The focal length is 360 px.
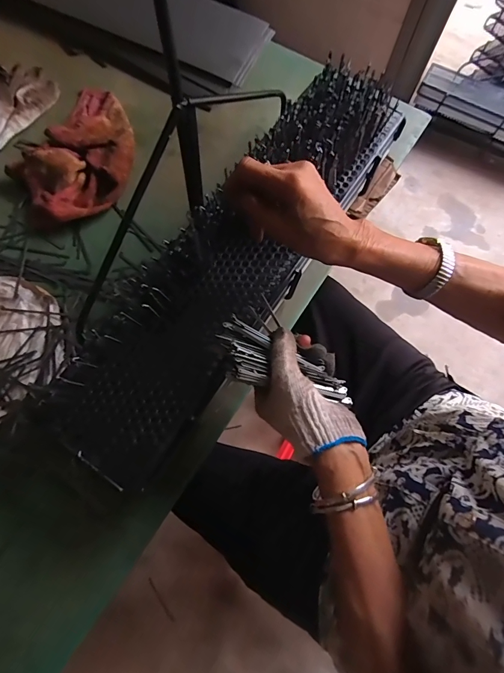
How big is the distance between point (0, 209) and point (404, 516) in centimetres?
68.3

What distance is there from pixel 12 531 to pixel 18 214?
0.44m

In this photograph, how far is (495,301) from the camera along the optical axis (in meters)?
0.36

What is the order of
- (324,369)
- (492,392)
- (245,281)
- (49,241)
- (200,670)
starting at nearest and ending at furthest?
(324,369) < (245,281) < (49,241) < (200,670) < (492,392)

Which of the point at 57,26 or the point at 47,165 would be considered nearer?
the point at 47,165

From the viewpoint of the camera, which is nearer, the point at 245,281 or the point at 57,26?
the point at 245,281

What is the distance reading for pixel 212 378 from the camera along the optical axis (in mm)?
395

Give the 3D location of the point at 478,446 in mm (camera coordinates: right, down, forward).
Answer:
(200, 97, 317)

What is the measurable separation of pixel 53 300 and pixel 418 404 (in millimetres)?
535

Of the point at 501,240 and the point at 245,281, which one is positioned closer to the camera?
the point at 245,281

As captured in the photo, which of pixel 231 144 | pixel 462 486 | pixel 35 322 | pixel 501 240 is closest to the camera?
pixel 462 486

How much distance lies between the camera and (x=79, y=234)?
21.22 inches

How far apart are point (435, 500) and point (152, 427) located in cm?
29.1

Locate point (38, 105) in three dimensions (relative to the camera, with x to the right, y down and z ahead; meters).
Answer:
(-0.363, -0.393, 0.612)

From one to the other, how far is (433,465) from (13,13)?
1.02m

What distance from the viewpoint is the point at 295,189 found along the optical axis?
0.995ft

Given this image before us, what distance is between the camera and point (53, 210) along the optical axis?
20.28 inches

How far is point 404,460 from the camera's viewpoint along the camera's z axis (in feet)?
1.32

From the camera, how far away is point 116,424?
371mm

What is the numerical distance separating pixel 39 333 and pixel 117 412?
0.647 ft

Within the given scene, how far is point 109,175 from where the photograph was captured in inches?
21.32

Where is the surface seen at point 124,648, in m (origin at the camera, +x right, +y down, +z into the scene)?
(-0.296, 0.725, 0.836)

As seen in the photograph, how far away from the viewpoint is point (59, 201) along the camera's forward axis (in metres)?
0.52
